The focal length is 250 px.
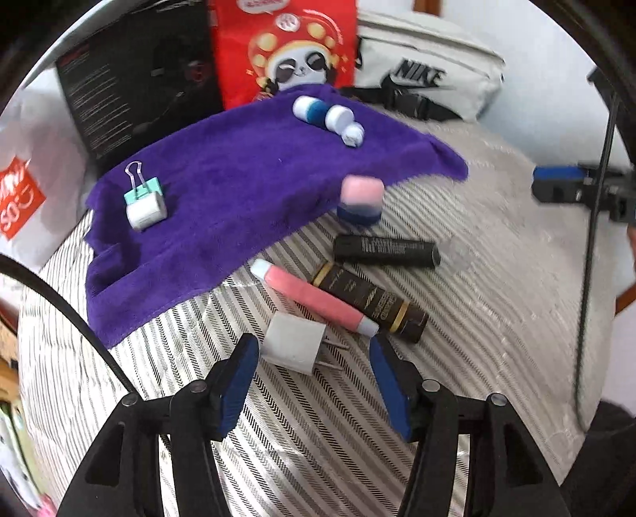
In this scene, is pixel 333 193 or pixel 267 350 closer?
pixel 267 350

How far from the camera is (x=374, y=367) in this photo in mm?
104

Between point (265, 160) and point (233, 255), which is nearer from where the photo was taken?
point (233, 255)

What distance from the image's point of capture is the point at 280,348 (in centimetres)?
12.0

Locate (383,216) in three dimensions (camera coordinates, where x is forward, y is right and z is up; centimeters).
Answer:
(19.5, 5.8, 5.0)

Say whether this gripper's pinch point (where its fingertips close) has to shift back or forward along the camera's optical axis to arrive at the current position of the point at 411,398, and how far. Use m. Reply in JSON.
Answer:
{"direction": "back", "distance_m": 0.063}

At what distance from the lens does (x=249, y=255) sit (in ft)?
0.557

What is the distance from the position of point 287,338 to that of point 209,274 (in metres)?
0.073

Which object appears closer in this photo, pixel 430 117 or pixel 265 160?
pixel 265 160

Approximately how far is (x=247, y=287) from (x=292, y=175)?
0.392 ft

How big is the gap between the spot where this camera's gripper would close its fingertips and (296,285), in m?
0.035

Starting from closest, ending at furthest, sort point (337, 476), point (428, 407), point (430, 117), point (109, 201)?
point (428, 407)
point (337, 476)
point (109, 201)
point (430, 117)

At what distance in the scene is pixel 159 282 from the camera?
5.37 inches

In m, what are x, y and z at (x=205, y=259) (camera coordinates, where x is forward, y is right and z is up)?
(0.147, -0.070, 0.010)

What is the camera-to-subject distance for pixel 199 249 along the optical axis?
14.1cm

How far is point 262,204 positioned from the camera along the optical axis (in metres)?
0.152

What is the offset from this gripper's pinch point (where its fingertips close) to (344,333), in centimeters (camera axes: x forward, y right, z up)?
(1.6, 1.9, -0.1)

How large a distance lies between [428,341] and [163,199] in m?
0.269

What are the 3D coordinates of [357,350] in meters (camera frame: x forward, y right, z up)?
(0.141, 0.026, -0.045)

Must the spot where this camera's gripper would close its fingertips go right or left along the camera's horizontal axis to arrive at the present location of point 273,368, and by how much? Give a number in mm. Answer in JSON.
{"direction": "left", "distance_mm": 24}

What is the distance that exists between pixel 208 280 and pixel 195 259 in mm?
19

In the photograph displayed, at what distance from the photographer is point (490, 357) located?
13.1 cm

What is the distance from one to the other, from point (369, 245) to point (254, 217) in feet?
0.265

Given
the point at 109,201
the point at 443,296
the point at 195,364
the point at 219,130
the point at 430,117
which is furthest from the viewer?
the point at 430,117

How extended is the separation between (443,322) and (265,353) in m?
0.116

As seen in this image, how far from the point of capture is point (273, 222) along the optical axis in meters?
0.164

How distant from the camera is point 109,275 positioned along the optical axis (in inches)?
5.35
